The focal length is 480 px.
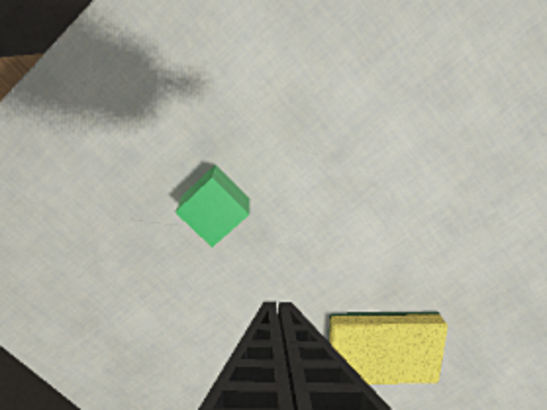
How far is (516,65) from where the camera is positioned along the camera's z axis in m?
0.43

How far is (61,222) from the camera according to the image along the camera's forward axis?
449 mm

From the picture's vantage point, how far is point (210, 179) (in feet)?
1.30

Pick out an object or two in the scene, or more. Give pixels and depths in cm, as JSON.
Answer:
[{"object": "sponge", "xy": [391, 346], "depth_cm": 48.3}, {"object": "cube", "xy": [214, 206], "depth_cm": 40.5}]

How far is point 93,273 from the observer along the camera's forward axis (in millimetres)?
468
